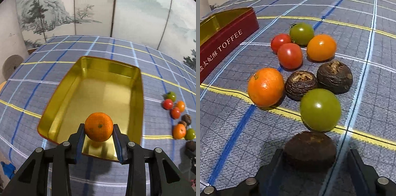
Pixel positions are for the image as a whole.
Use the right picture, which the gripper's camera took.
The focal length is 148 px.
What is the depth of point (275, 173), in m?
0.085
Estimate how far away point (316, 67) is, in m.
0.181
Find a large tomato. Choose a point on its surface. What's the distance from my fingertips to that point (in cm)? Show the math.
Where the fingertips would meet: at (317, 155), depth ≈ 12.9 cm
Large tomato: at (320, 110), depth ≈ 11.6 cm
Forward = object depth - fingertip depth = 11.6 - 12.9 = -1.3 cm
Right of the fingertips ≈ 0.2 cm
Down from the fingertips ≈ -4.0 cm
Distance = √(forward² + right² + down²) = √((-1.3)² + 0.2² + (-4.0)²) = 4.2 cm
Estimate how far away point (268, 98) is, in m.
0.134
